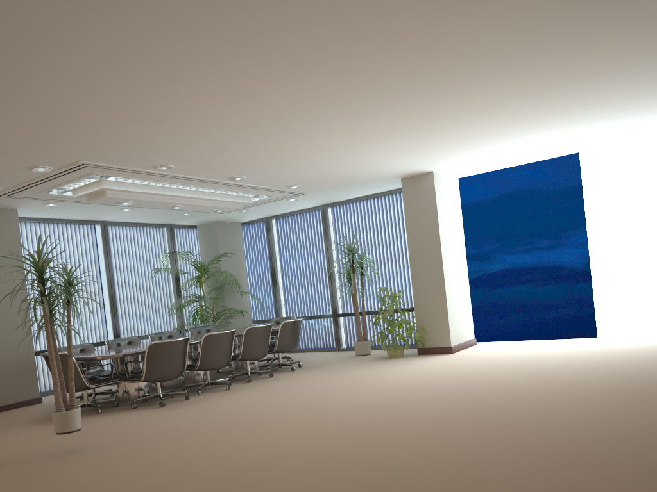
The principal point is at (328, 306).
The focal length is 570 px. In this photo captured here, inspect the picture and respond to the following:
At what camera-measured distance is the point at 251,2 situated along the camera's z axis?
344 cm

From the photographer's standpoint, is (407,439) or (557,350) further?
(557,350)

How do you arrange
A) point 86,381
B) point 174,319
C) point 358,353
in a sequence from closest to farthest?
point 86,381 < point 358,353 < point 174,319

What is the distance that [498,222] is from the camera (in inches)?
1351

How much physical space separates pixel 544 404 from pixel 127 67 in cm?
448

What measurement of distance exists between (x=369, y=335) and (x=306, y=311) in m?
1.62

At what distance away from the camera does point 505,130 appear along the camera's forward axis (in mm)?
7179

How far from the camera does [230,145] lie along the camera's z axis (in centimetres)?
650

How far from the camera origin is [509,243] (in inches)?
1347

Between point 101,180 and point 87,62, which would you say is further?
point 101,180

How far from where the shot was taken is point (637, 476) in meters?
3.23

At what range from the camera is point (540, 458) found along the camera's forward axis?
371 centimetres

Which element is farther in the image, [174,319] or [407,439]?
[174,319]

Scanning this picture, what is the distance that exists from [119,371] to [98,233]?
3901mm

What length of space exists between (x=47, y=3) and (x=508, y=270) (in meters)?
33.5

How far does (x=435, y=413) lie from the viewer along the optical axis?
529 cm

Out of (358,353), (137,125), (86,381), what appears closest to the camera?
(137,125)

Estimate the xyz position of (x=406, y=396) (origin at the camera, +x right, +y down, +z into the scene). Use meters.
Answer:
(0.86, 1.00, 6.22)

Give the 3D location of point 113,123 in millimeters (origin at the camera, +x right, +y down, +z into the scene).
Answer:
(-2025, -1727, 5338)

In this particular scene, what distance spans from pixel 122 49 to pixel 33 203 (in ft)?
18.1

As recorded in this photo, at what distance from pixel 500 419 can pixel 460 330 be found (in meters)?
5.07

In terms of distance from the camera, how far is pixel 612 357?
7364mm

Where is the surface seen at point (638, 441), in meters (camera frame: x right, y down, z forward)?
(2.10, 0.92, 3.83)
